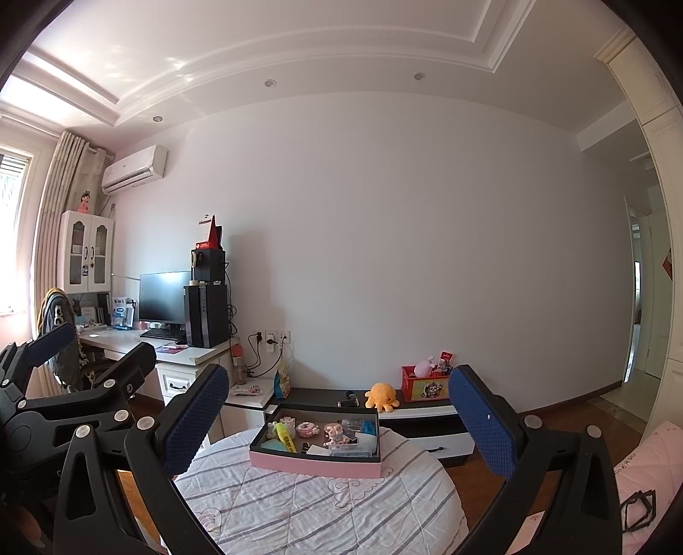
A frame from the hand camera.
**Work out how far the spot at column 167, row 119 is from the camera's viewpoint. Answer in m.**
1.610

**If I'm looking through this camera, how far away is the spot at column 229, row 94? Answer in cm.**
150.7

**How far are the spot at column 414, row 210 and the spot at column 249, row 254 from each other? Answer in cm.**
114.9

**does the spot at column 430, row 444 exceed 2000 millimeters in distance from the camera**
No

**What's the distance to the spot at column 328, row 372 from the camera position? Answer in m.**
1.689

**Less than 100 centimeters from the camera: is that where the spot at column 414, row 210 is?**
No

